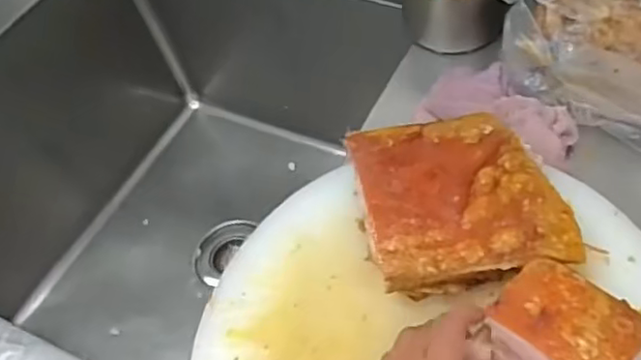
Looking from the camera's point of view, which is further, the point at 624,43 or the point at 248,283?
the point at 624,43

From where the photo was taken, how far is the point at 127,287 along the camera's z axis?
107.9 cm

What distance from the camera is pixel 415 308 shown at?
0.472m

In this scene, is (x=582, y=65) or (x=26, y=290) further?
(x=26, y=290)

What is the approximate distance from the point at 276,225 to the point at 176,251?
2.030 ft

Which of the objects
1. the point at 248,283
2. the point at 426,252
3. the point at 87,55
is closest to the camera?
the point at 426,252

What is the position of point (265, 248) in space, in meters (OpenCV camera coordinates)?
(-0.042, 0.054, 0.523)

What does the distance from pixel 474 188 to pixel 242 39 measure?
0.872 meters

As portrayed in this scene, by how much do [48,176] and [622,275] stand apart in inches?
34.85

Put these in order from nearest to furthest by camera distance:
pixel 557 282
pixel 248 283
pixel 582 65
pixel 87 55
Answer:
1. pixel 557 282
2. pixel 248 283
3. pixel 582 65
4. pixel 87 55

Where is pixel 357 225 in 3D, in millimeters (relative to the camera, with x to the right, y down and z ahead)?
(31, 36, 513)

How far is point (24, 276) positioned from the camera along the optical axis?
101.9cm

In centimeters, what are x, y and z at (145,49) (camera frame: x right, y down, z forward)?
(-32.1, -24.5, 125.6)

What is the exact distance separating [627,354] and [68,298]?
0.899 m

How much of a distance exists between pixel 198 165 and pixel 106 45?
27.3 cm

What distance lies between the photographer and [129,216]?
1136mm

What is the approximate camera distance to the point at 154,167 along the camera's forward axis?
119.9 centimetres

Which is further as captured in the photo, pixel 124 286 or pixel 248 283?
pixel 124 286

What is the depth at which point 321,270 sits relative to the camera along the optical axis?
50.3 cm

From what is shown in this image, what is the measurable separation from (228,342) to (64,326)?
635 mm

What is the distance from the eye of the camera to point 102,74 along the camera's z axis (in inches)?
48.25

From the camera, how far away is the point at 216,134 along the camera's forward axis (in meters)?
1.214

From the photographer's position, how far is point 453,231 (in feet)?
1.472
